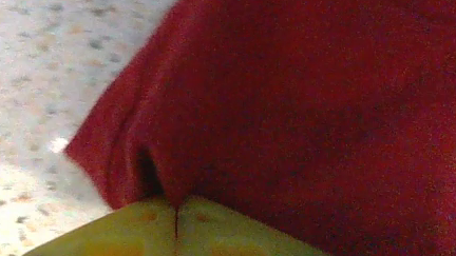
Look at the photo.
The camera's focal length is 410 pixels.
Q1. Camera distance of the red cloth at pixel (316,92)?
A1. 100 millimetres.

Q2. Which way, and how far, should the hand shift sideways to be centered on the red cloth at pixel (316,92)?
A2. 34 millimetres to the right.

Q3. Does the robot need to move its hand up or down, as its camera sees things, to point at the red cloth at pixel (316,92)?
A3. Up.

